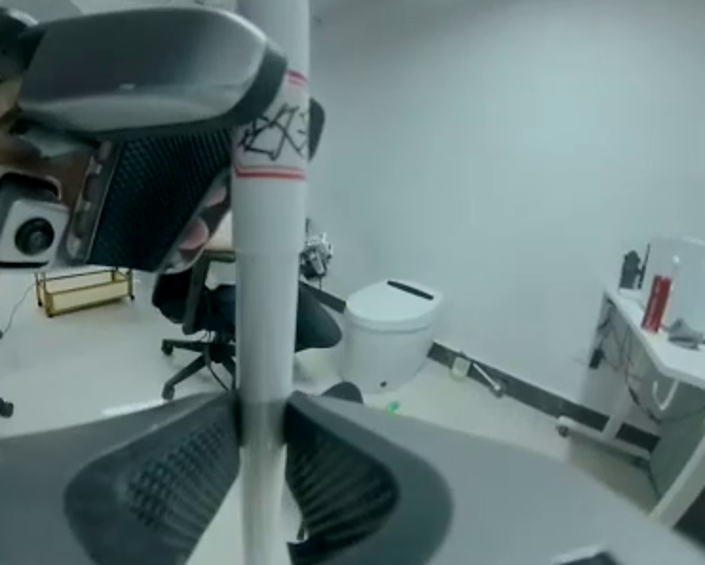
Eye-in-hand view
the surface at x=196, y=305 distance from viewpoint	105.8cm
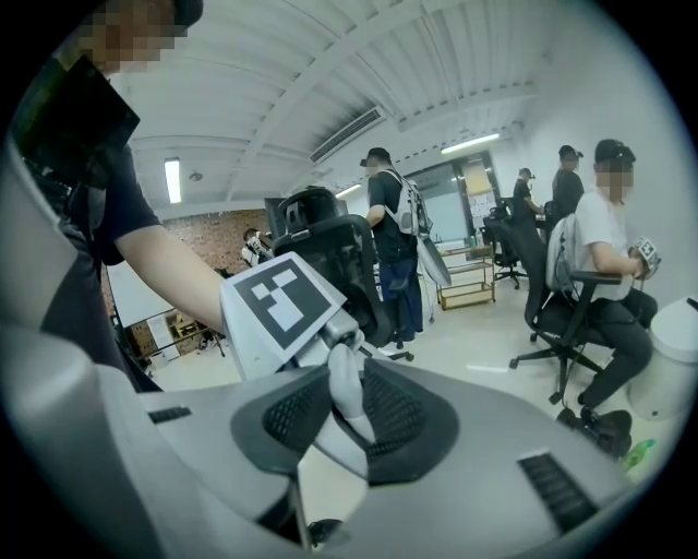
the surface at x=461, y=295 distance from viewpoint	177.9cm
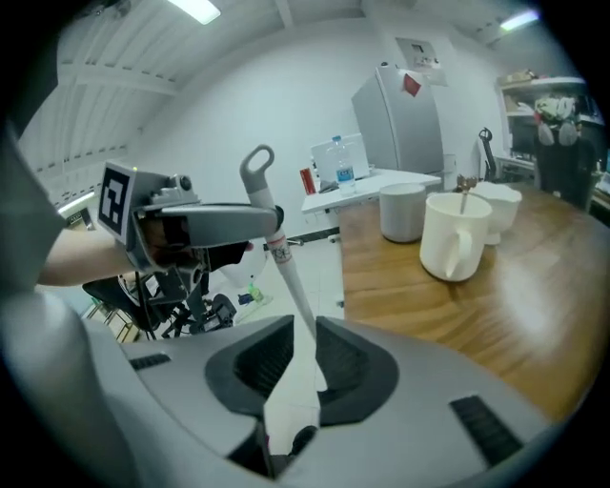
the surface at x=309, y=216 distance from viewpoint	185.1cm
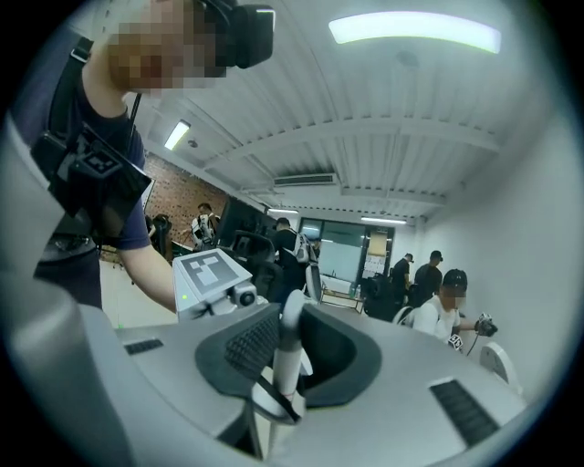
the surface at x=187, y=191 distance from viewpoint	307.2cm
